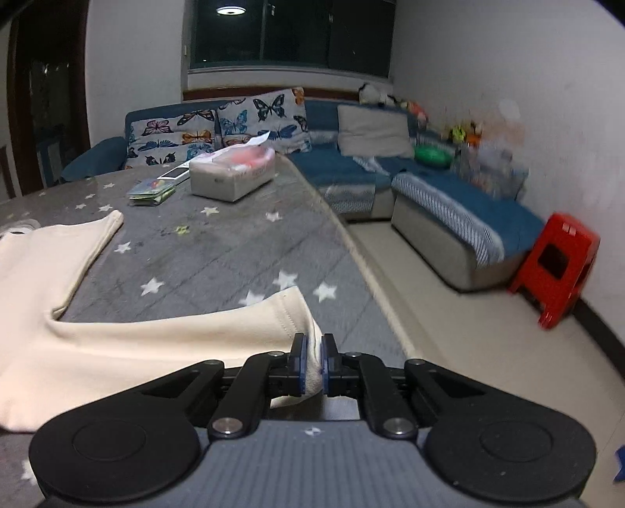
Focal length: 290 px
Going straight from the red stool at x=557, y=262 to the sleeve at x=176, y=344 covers 5.2 ft.
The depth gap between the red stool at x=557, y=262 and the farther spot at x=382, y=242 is 1.9 ft.
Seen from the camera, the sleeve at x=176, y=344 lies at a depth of 0.6 ft.
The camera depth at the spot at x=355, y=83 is 8.0 ft.
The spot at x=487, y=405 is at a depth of 0.2 ft.
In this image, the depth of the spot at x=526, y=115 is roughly 4.3 ft.
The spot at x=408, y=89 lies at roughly 7.8 ft from the camera.
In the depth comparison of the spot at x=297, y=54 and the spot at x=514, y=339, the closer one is the spot at x=514, y=339.
